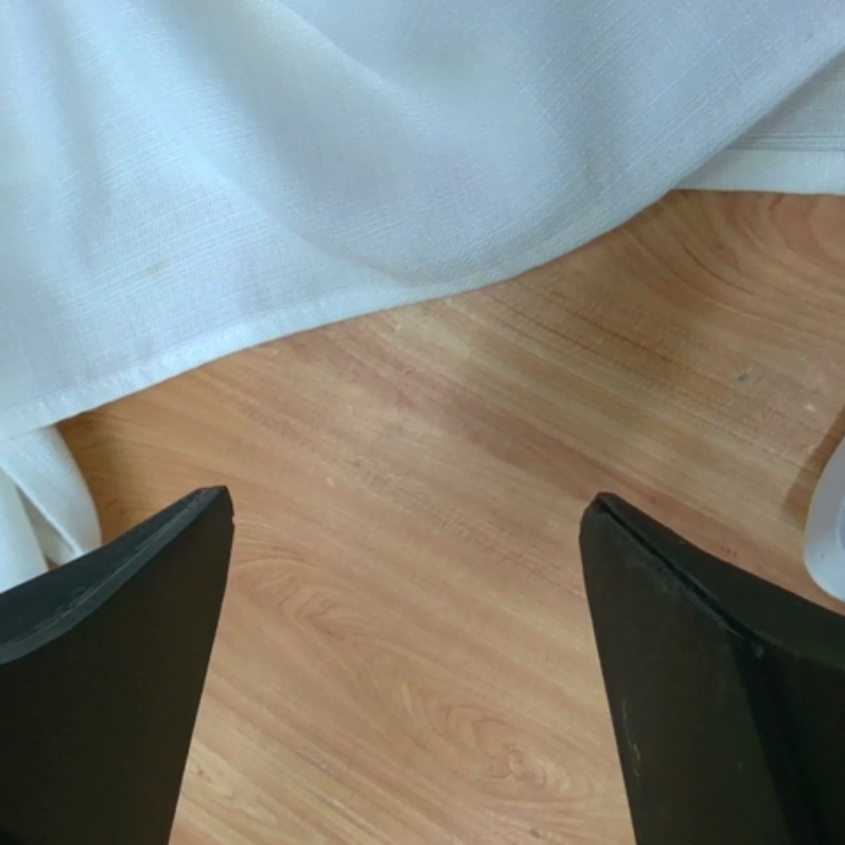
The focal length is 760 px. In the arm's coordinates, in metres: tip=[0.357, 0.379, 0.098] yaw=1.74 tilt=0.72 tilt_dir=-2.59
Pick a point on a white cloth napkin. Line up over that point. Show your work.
White cloth napkin: at (30, 198)
Going straight down, the gripper lands at: (491, 419)
Offset right in the picture ≈ -0.147 m
Offset up in the picture ≈ 0.066 m
Picture right, in the arm's axes = (cos(yaw), sin(yaw)) = (cos(1.74), sin(1.74)) = (-0.168, 0.986)
Picture up, in the arm's axes = (-sin(yaw), cos(yaw)) = (-0.986, -0.168)
Move = offset right × picture right + offset up × picture up = -0.147 × (-0.168, 0.986) + 0.066 × (-0.986, -0.168) = (-0.040, -0.156) m
Goal = tip + move = (0.357, 0.379) + (-0.040, -0.156) = (0.317, 0.223) m
Distance to move = √((-0.040)² + (-0.156)²) = 0.161 m
Lined up to begin with (within 0.02 m)? 0.161 ≥ 0.02, so no
